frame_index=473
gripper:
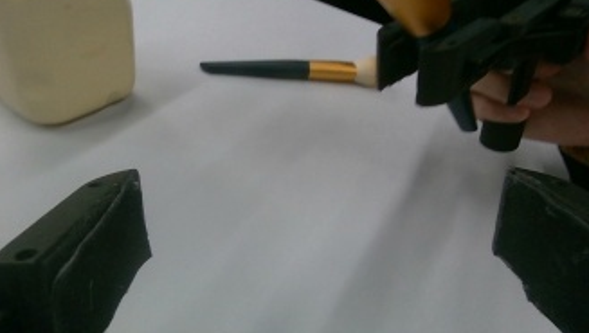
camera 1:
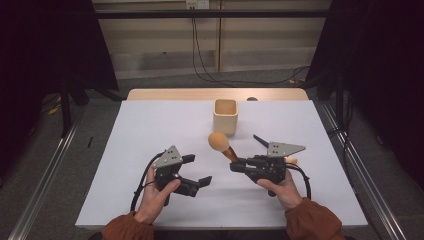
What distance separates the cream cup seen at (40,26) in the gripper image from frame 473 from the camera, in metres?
0.203m

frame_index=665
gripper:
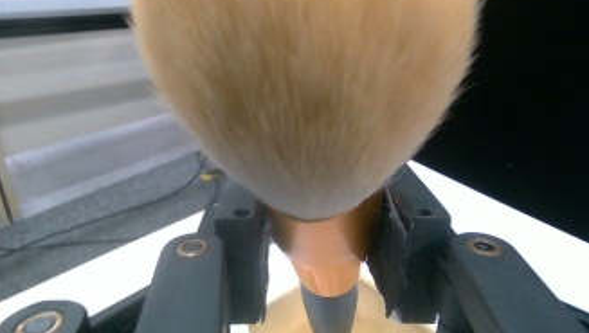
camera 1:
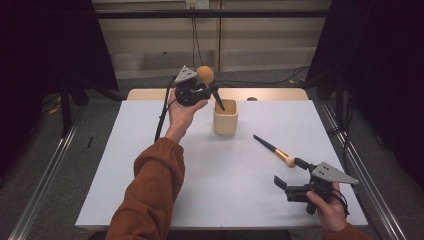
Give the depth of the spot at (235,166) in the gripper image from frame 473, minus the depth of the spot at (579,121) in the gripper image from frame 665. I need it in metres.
-0.385m

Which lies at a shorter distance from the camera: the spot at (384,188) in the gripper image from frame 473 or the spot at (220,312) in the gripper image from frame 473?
the spot at (220,312) in the gripper image from frame 473

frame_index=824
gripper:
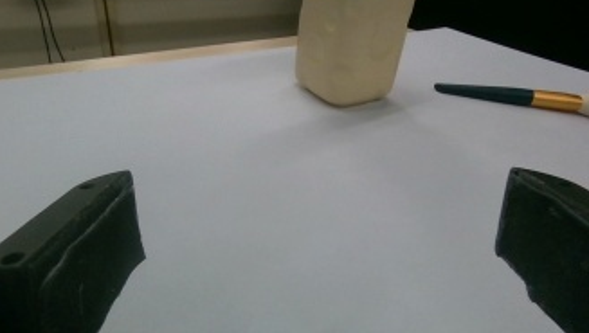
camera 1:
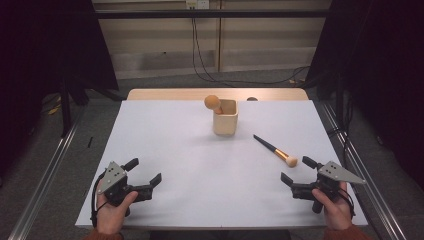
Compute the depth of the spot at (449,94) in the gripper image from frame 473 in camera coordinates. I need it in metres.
0.147m

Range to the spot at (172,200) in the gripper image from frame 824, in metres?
0.237m

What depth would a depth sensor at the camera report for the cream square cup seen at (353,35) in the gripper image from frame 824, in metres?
0.329m

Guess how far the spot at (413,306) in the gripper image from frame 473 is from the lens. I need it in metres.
0.207m

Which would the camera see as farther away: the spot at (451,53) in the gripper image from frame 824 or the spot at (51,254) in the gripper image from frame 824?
the spot at (451,53) in the gripper image from frame 824

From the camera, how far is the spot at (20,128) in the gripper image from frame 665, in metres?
1.158m

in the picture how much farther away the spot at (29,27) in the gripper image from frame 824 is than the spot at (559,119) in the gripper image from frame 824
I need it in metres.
0.796m

